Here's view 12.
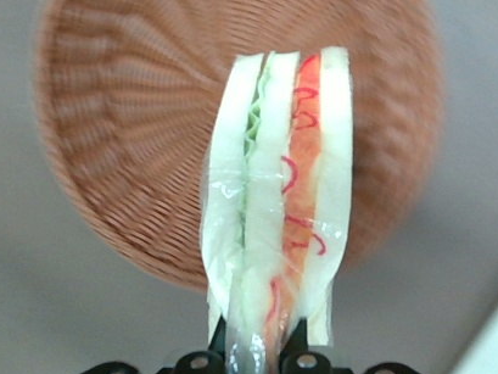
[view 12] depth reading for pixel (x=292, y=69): 18.0 cm.
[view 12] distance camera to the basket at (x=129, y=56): 38.6 cm.
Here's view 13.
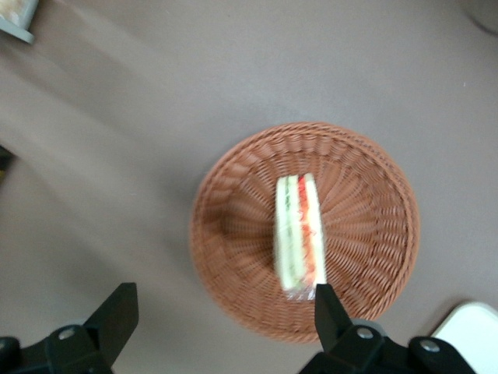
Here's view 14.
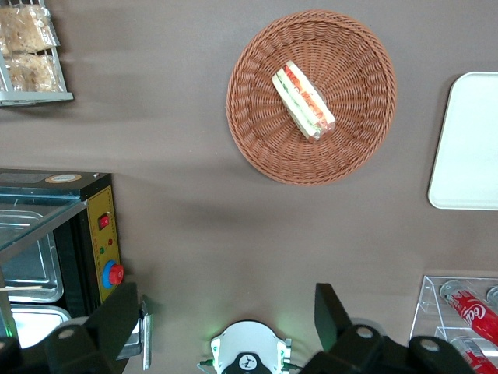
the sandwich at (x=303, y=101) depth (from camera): 48.6 cm.
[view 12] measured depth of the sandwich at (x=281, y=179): 15.7 cm.
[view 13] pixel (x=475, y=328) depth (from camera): 45.4 cm.
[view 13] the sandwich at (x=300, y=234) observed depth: 34.8 cm.
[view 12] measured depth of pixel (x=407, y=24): 28.9 cm.
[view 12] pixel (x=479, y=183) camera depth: 35.0 cm.
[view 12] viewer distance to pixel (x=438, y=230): 36.6 cm.
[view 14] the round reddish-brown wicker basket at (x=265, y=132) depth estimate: 58.5 cm.
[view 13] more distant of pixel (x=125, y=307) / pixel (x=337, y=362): Pixel (x=125, y=307).
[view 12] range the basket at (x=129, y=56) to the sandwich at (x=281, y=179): 27.2 cm.
